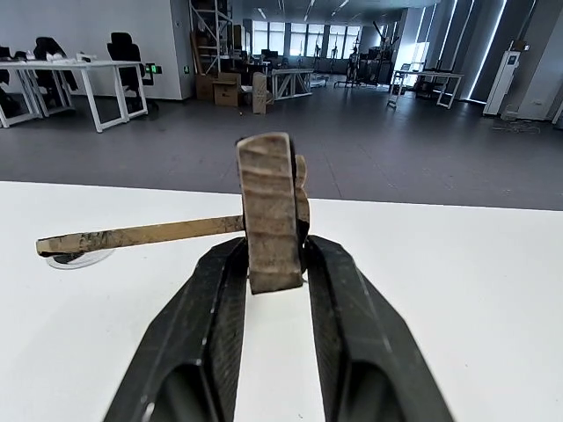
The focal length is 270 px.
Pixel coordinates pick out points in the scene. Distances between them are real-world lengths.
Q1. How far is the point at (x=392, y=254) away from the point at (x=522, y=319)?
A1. 13.0 cm.

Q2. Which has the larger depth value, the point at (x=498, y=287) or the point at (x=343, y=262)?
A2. The point at (x=498, y=287).

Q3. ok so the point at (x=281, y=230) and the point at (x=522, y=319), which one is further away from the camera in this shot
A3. The point at (x=522, y=319).

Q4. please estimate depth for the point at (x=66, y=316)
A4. 23.7 cm.

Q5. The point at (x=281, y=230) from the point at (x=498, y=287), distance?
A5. 31.2 cm.

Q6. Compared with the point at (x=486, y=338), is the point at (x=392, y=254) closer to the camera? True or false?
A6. False.

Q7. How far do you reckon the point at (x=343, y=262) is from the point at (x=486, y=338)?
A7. 24.8 cm.

